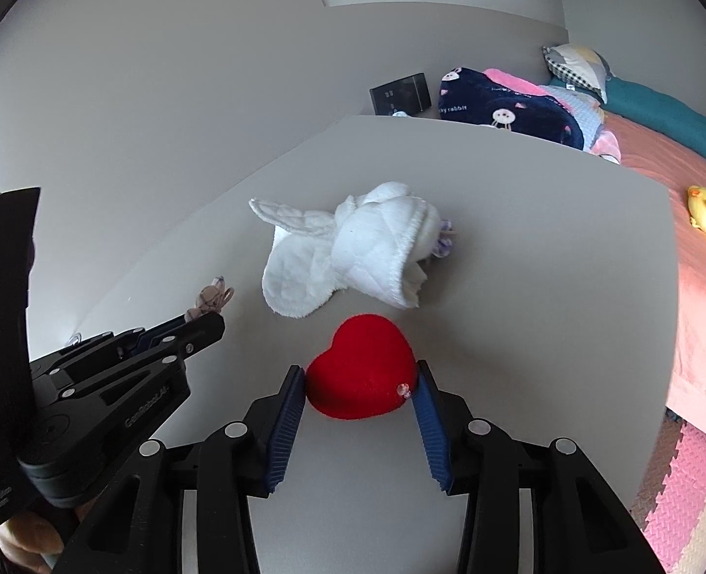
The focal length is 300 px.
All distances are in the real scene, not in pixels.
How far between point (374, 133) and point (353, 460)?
15.48 inches

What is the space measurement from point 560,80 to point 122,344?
6.461 feet

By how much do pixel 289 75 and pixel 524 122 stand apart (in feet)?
1.293

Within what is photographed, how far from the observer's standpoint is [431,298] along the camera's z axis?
17.1 centimetres

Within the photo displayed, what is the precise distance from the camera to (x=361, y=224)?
0.131 m

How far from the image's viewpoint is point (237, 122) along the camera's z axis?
1.140 feet

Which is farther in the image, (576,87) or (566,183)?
(576,87)

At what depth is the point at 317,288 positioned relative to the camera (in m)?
0.194

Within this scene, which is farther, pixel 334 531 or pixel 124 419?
pixel 334 531

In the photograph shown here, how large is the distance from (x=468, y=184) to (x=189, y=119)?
339mm

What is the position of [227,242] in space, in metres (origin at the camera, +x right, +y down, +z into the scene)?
(-0.126, -0.045, 0.282)

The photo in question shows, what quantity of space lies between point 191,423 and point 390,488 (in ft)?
0.409

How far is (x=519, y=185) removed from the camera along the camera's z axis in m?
0.225

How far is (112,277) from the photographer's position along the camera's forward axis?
0.305 meters

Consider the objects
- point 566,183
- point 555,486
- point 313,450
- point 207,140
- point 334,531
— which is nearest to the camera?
point 555,486

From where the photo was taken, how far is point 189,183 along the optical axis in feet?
1.119

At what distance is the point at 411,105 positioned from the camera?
21.12 inches

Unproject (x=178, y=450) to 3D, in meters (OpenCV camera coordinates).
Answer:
(-0.052, 0.048, 0.069)

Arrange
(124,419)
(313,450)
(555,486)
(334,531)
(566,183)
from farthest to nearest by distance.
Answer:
1. (566,183)
2. (313,450)
3. (334,531)
4. (124,419)
5. (555,486)

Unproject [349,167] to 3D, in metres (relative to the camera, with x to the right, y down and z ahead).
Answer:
(-0.004, -0.134, 0.320)

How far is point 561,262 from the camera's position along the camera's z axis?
16.1cm

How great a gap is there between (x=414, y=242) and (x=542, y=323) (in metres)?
0.086

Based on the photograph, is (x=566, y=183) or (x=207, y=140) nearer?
(x=566, y=183)
